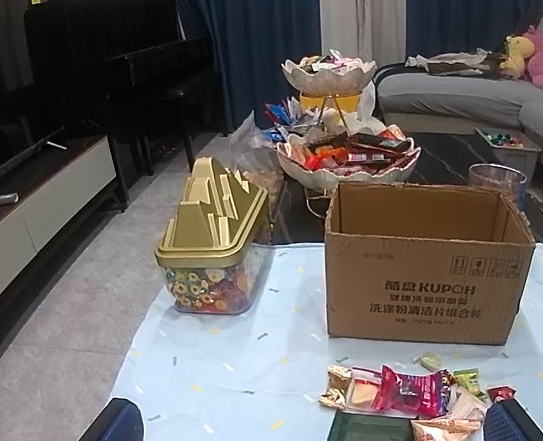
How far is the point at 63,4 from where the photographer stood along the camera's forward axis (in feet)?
5.039

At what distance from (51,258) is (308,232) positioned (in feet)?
3.980

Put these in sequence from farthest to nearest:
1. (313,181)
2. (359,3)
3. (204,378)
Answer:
(359,3) → (313,181) → (204,378)

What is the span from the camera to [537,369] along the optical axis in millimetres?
401

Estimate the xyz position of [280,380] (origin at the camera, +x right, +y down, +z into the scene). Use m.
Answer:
(0.009, 0.182, 0.449)

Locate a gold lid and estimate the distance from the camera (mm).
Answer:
(213, 246), 526 mm

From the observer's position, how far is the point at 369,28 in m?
2.524

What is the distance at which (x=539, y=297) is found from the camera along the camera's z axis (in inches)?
20.23

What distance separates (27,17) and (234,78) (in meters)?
1.538

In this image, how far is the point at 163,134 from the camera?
2.434 m

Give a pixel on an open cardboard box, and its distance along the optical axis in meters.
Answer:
(425,270), 0.422 meters

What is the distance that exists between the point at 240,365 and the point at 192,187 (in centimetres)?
24.4

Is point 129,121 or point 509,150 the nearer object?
point 509,150

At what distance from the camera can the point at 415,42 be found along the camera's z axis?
2566mm

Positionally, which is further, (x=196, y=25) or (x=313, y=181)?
(x=196, y=25)

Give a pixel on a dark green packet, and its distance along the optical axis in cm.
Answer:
(369, 435), 36.0 cm

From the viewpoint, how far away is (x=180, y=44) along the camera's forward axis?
7.427 ft

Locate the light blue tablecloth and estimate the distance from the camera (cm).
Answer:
[250, 433], 38.9 cm

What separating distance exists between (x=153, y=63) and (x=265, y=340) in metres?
1.797

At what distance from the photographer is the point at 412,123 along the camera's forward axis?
2.057 m

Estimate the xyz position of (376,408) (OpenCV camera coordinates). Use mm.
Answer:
(106, 192, 385)
